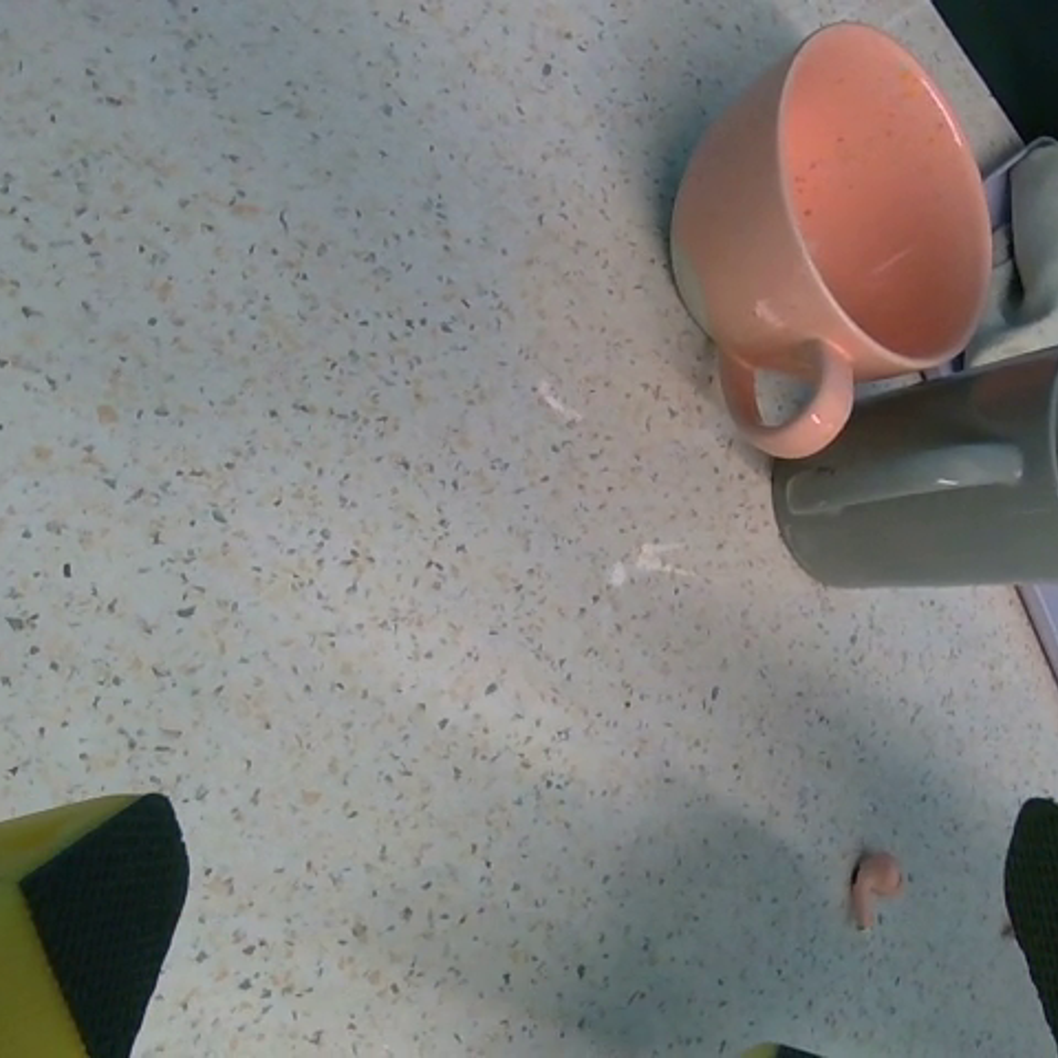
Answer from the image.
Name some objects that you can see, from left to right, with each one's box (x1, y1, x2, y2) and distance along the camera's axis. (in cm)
- pink mug: [670, 24, 992, 458], 34.0 cm
- small pink object: [851, 853, 904, 932], 35.1 cm

